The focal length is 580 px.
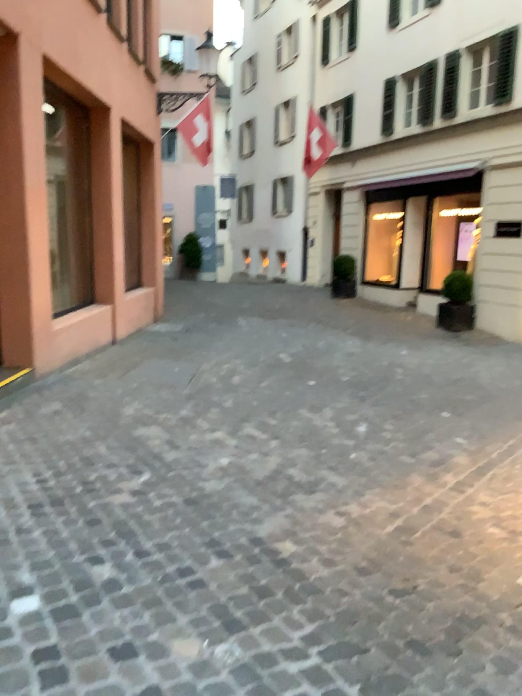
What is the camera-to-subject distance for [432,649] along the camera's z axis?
2.03 meters

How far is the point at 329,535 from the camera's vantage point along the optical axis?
292cm

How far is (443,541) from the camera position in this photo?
9.88ft

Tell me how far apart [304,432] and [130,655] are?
311cm

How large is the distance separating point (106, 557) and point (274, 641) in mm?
831

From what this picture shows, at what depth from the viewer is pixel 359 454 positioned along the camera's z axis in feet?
14.5

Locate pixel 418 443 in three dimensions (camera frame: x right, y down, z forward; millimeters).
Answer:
(1330, 861, 4859)

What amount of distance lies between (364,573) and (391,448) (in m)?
2.16

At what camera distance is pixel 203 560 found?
2486 mm

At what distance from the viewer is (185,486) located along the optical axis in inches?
130

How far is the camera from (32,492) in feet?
9.90

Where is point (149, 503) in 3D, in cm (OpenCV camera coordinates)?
(-57, 85, 301)

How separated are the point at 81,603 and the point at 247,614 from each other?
598 mm

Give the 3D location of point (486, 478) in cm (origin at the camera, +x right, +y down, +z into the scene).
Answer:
(160, 98, 410)

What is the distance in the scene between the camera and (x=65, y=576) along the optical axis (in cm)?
225

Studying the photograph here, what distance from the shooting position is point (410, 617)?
2.23 m

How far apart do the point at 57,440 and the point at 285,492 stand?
1.58 metres
